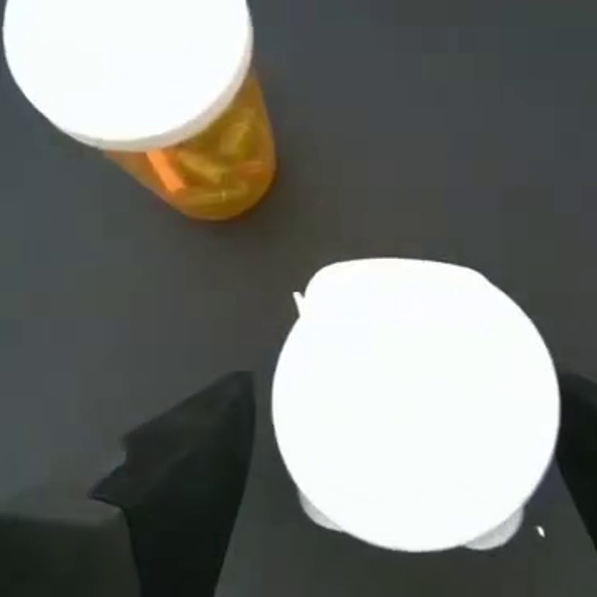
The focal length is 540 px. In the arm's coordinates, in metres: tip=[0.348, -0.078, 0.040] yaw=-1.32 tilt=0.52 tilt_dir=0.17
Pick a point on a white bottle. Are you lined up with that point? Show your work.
White bottle: at (417, 332)
Where the gripper would land: (395, 397)
Offset right in the picture ≈ 0.000 m
Offset up in the picture ≈ 0.010 m
Picture right, in the arm's axes = (cos(yaw), sin(yaw)) = (cos(-1.32), sin(-1.32)) = (0.248, -0.969)
Picture up, in the arm's axes = (-sin(yaw), cos(yaw)) = (0.969, 0.248)
Move = offset right × picture right + offset up × picture up = 0.000 × (0.248, -0.969) + 0.010 × (0.969, 0.248) = (0.010, 0.002) m
Target = tip + move = (0.348, -0.078) + (0.010, 0.002) = (0.358, -0.076) m
Distance to move = √(0.010² + 0.002²) = 0.010 m
Lined up (within 0.02 m)? 0.010 < 0.02, so yes
